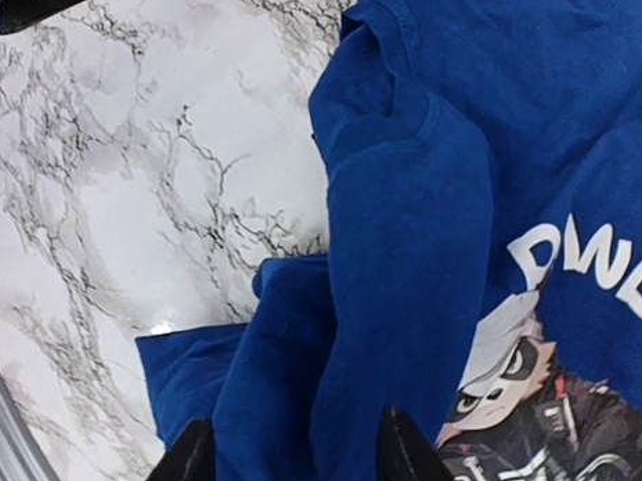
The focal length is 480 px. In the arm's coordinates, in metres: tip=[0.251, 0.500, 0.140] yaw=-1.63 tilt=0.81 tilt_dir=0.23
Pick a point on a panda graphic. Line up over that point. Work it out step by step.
Panda graphic: pixel (552, 455)
Spot straight below the gripper: (366, 387)
Gap right in the image ≈ 0.088 m
Gap up in the image ≈ -0.040 m
Image right, in the arm's axes = (cos(yaw), sin(yaw)) = (cos(-1.63), sin(-1.63)) = (-0.059, -0.998)
Image up, in the arm's axes = (-sin(yaw), cos(yaw)) = (0.998, -0.059)
Move = gap right × image right + gap up × image up = 0.088 × (-0.059, -0.998) + (-0.040) × (0.998, -0.059) = (-0.045, -0.085) m
Goal = tip + move = (0.251, 0.500) + (-0.045, -0.085) = (0.206, 0.415) m
Length of the move = √((-0.045)² + (-0.085)²) = 0.096 m
Lined up before moving (within 0.02 m)? 0.096 ≥ 0.02, so no
